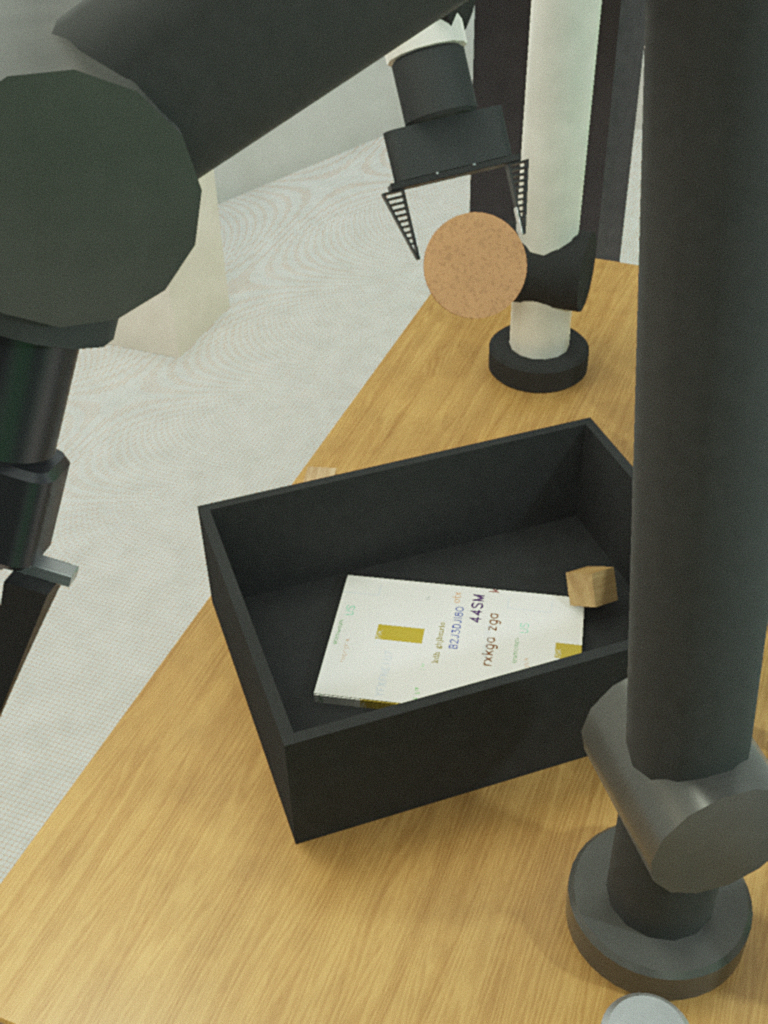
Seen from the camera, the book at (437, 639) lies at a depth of 43 inches.
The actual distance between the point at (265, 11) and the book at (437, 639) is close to 29 inches.
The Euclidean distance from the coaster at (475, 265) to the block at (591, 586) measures 12 inches.
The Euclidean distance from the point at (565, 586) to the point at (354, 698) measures 10 inches.
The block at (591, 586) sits 43 inches from the camera.
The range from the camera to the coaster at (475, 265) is 42 inches.
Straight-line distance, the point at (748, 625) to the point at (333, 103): 149 inches.
